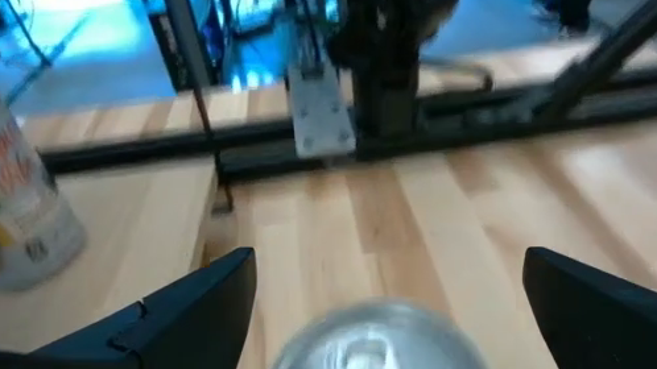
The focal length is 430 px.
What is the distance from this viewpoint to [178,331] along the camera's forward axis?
0.069 m

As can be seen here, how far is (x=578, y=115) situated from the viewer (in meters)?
0.427

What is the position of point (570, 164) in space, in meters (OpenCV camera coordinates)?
(0.228, -0.019, 0.388)

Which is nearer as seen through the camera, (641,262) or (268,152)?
(641,262)

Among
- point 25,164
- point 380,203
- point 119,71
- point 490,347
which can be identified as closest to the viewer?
point 25,164

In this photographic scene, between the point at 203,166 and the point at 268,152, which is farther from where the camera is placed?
the point at 268,152

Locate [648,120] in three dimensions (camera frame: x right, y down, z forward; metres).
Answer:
(0.347, -0.070, 0.442)

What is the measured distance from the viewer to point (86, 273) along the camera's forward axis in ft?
0.814

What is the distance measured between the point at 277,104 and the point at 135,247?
0.259m

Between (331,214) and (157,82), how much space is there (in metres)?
2.316

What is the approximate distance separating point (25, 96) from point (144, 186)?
260.6cm

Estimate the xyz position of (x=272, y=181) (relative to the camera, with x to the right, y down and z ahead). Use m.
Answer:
(-0.050, -0.003, 0.392)

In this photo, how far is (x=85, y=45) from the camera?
9.874ft

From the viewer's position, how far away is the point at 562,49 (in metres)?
0.566

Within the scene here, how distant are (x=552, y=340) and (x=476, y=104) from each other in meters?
0.373

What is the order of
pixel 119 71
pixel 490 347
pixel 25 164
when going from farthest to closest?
pixel 119 71, pixel 490 347, pixel 25 164

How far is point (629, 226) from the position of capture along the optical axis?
1.047 feet

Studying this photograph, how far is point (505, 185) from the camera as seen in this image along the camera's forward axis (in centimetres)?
36.8

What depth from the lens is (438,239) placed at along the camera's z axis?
0.321 meters

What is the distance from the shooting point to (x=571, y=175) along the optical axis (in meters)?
0.374

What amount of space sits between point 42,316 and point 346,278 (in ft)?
0.575

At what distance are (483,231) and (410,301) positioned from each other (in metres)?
0.091
